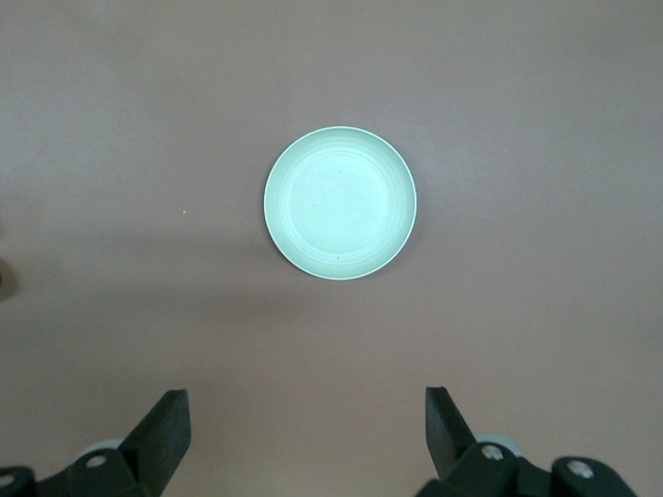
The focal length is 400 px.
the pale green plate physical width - 0.226 meters
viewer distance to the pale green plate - 0.610 meters
